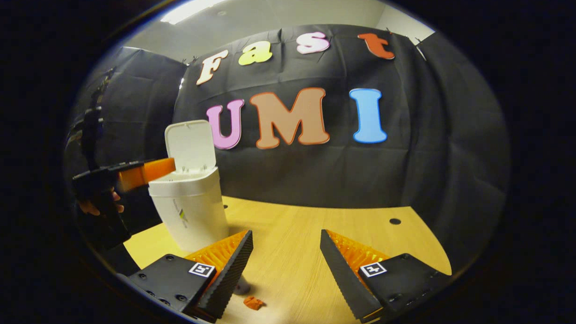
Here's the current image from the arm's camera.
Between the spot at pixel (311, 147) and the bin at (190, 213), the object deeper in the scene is the spot at pixel (311, 147).
